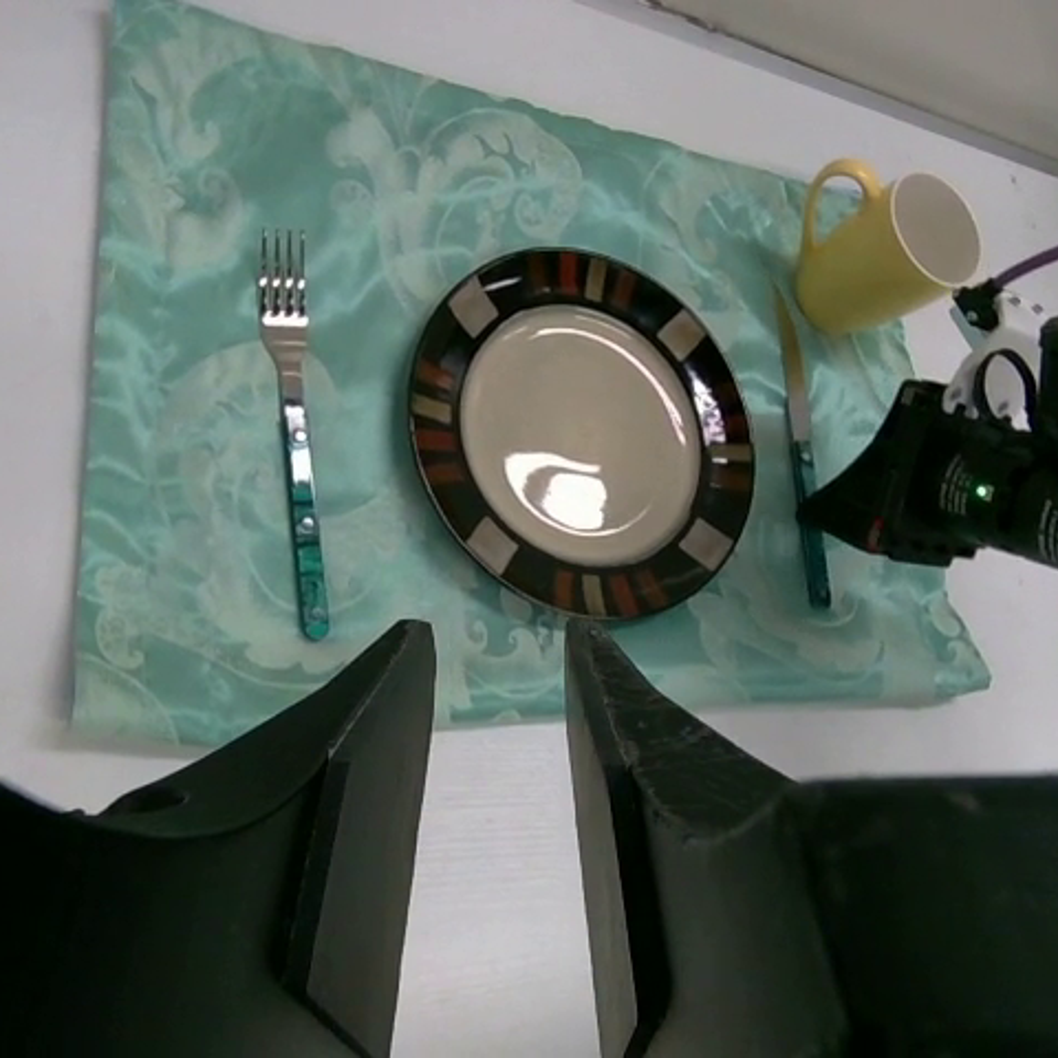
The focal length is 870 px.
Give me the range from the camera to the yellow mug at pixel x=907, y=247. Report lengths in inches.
20.7 in
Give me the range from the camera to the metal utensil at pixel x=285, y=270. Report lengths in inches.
18.1 in
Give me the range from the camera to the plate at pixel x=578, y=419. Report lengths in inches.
20.4 in
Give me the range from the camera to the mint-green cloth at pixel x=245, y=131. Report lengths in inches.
18.4 in
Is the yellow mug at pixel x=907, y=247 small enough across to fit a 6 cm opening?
No
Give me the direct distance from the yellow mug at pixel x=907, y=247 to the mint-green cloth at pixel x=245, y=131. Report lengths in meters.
0.393 m
